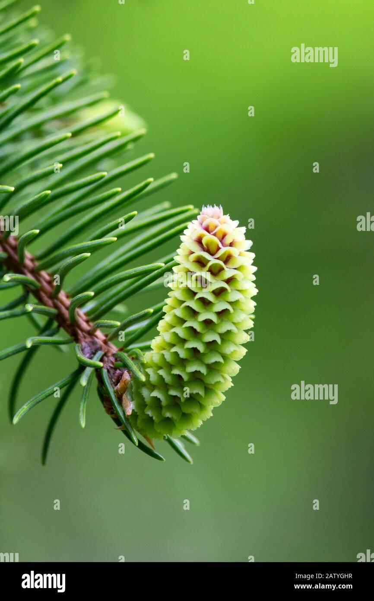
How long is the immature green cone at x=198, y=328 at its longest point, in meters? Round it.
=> 0.04
